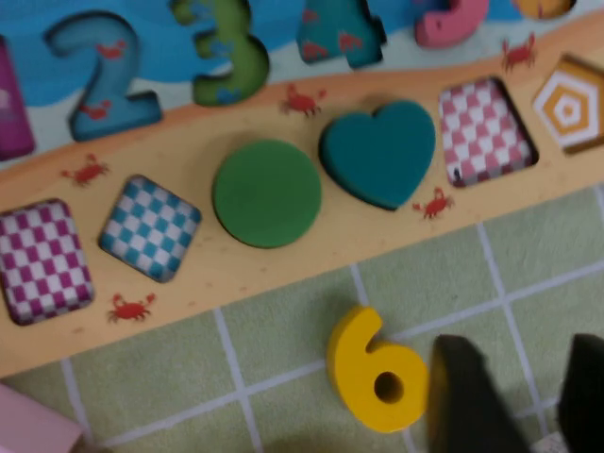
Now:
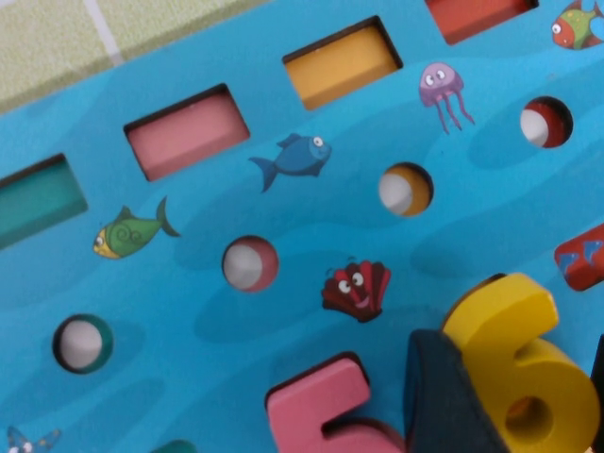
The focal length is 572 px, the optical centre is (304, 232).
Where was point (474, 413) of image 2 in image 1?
on the gripper
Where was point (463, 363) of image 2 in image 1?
on the gripper
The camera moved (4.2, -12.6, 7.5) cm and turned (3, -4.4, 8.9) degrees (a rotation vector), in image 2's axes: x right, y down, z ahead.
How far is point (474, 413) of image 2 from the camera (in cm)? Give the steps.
Same point in image 1: it moves with the camera, so can't triangulate
Depth by eye ~ 8.2 cm
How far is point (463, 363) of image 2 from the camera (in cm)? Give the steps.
Same point in image 1: it moves with the camera, so can't triangulate
Depth by eye ~ 10.1 cm
